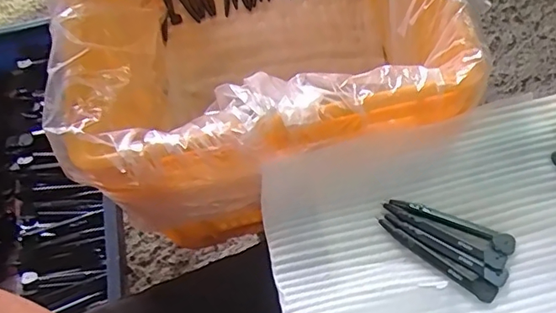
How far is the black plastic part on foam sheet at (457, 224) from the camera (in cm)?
40.4
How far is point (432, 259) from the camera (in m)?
0.383
